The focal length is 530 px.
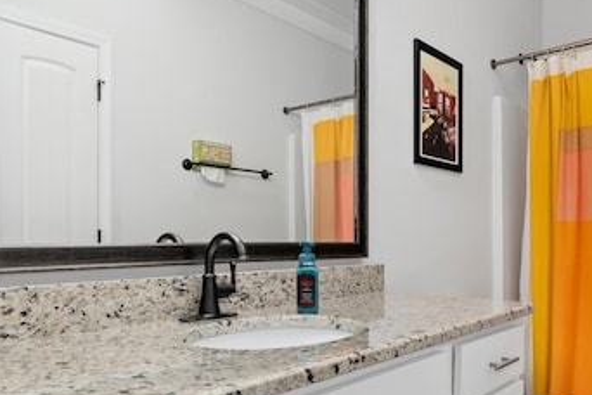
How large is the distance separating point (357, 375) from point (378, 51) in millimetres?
1304

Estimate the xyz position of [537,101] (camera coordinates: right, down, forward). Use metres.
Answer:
(1.17, -0.46, 2.53)

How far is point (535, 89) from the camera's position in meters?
2.54

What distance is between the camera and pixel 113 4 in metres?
1.21

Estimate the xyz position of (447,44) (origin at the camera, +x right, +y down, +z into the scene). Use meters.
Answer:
(0.65, -0.64, 2.25)

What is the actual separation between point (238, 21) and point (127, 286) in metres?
0.77

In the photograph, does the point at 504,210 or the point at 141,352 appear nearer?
the point at 141,352

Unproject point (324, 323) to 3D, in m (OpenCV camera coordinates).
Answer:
(0.07, 0.30, 1.24)

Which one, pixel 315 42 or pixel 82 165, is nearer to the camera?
pixel 82 165

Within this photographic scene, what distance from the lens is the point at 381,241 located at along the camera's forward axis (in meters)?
1.85

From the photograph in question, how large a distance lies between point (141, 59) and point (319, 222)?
69 cm

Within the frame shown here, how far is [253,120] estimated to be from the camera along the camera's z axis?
4.88ft

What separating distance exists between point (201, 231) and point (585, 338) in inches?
73.8

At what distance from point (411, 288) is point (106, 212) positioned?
3.93ft

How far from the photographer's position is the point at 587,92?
2.39 meters

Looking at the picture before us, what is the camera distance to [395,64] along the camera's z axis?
1.95 meters

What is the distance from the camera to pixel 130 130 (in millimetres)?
1225

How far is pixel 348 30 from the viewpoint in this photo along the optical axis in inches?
70.2

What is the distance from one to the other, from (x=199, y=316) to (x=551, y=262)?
1.89 m

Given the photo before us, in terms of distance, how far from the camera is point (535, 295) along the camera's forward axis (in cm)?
245

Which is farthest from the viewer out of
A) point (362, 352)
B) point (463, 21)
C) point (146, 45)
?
point (463, 21)

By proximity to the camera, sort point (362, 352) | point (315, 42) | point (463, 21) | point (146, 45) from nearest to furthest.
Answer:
point (362, 352) < point (146, 45) < point (315, 42) < point (463, 21)

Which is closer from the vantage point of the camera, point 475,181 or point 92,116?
point 92,116
